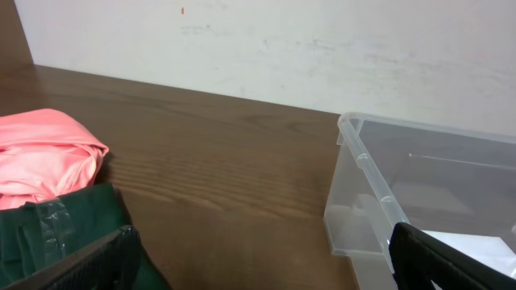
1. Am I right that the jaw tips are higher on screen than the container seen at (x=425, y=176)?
No.
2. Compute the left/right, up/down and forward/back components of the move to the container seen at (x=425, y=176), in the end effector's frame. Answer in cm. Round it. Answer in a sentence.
Using the gripper's own axes, the move from the fingertips to the container seen at (x=425, y=176) is 21 centimetres to the right, 10 centimetres down and 20 centimetres forward.
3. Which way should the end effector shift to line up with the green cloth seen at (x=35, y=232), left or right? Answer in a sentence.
To reach the green cloth, the hand has to go left.
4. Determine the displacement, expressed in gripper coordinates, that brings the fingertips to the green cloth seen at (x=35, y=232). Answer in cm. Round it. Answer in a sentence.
The fingertips will meet the green cloth seen at (x=35, y=232) after a gripper-frame move of 17 centimetres to the left, 8 centimetres down and 8 centimetres forward.
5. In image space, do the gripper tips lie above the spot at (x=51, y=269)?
Yes.
